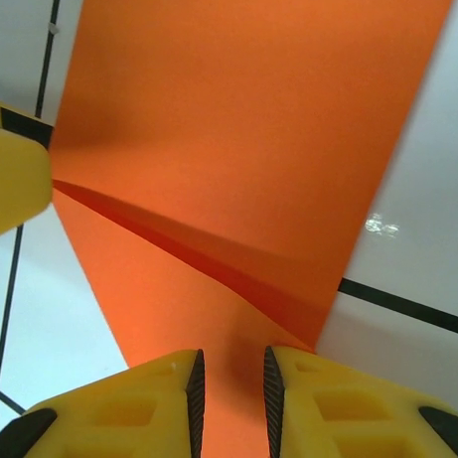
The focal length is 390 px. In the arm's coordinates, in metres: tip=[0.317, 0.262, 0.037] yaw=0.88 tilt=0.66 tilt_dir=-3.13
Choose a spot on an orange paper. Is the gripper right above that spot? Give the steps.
Orange paper: at (233, 112)
Where the gripper would land: (269, 344)
Gap right in the picture ≈ -0.010 m
Gap up in the picture ≈ 0.068 m
Picture right, in the arm's axes = (cos(yaw), sin(yaw)) = (cos(0.88), sin(0.88)) = (0.637, 0.771)
Picture up, in the arm's axes = (-sin(yaw), cos(yaw)) = (-0.771, 0.637)
Move = gap right × picture right + gap up × picture up = -0.010 × (0.637, 0.771) + 0.068 × (-0.771, 0.637) = (-0.059, 0.036) m
Target = tip + move = (0.317, 0.262) + (-0.059, 0.036) = (0.258, 0.298) m
Length of the move = √((-0.059)² + 0.036²) = 0.069 m
Lined up (within 0.02 m)? 0.069 ≥ 0.02, so no
